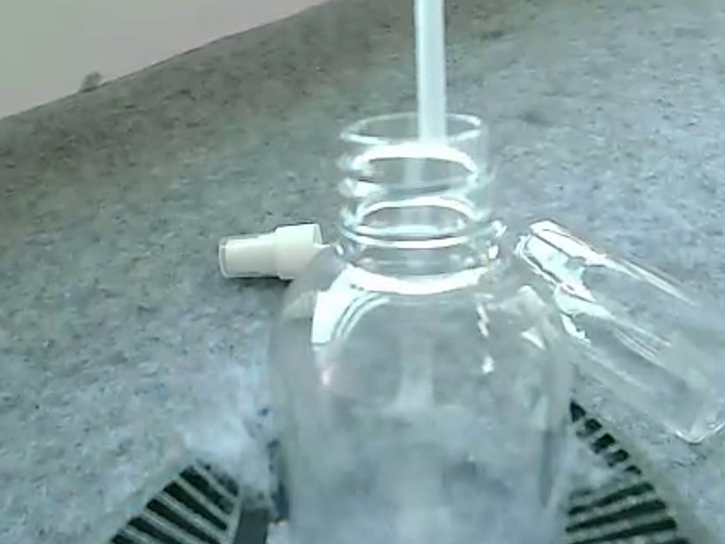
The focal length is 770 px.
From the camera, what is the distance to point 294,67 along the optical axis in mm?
484

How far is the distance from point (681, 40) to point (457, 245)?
43.8 centimetres

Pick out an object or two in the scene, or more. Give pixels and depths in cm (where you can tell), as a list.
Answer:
- bottle [416, 409]: 10.4 cm
- dip tube [426, 16]
- counter [40, 236]: 35.8 cm

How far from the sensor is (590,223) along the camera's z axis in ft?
1.128

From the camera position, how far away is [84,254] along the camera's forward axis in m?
0.345

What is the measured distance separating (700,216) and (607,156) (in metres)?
0.059

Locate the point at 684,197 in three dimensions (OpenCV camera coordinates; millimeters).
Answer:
(144, -33, 355)

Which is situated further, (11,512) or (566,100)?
(566,100)

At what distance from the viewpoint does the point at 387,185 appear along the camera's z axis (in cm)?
10.6

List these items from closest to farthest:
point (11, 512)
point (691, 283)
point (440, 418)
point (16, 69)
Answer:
point (440, 418)
point (11, 512)
point (691, 283)
point (16, 69)

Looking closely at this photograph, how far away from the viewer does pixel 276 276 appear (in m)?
0.318

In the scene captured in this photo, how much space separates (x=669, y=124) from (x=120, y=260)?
0.280 metres

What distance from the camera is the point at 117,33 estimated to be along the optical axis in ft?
1.559

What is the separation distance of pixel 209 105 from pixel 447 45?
15.7 centimetres

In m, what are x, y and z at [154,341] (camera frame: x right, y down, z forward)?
(-0.081, 0.027, 0.298)

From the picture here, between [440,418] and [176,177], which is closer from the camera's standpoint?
[440,418]

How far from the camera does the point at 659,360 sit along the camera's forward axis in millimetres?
279

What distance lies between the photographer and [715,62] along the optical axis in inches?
17.99
